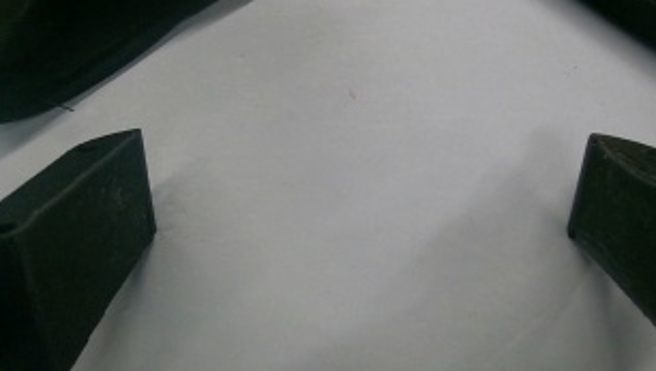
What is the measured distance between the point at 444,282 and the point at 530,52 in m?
0.07

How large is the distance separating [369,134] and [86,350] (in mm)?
73

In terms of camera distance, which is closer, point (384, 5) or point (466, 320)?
point (466, 320)

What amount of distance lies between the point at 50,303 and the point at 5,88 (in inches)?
2.42

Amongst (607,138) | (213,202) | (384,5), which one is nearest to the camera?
(607,138)

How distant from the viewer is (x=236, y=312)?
9.3 cm

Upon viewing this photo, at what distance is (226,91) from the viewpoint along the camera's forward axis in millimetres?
112

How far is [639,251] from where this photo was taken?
0.237ft

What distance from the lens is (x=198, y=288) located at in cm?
9.5

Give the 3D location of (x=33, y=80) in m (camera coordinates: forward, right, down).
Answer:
(0.103, -0.066, -0.023)

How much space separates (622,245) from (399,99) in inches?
2.24

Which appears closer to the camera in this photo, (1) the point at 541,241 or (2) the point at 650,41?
(1) the point at 541,241

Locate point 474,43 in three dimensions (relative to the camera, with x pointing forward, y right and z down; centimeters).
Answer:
(11.9, 3.8, -3.7)

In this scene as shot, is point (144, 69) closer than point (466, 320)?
No

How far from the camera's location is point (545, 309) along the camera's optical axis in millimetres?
95

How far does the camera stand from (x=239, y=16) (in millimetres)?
121

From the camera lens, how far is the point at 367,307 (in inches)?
3.71

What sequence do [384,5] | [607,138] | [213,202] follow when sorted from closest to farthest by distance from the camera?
1. [607,138]
2. [213,202]
3. [384,5]

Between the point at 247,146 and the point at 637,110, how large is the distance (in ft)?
0.31

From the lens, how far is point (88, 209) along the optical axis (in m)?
0.07

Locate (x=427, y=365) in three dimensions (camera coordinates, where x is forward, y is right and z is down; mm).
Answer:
(90, 19, 34)

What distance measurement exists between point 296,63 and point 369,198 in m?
0.04

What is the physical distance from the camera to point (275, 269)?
0.317 ft
